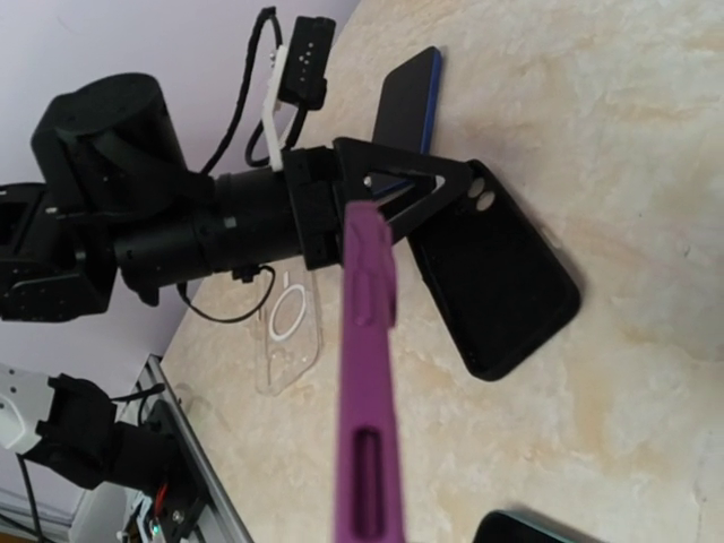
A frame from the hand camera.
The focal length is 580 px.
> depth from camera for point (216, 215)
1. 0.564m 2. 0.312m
2
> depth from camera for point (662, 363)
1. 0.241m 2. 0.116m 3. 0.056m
1
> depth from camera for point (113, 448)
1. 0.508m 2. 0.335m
1
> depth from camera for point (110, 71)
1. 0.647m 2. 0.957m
1
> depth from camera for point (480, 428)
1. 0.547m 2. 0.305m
2
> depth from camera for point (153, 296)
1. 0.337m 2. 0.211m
1
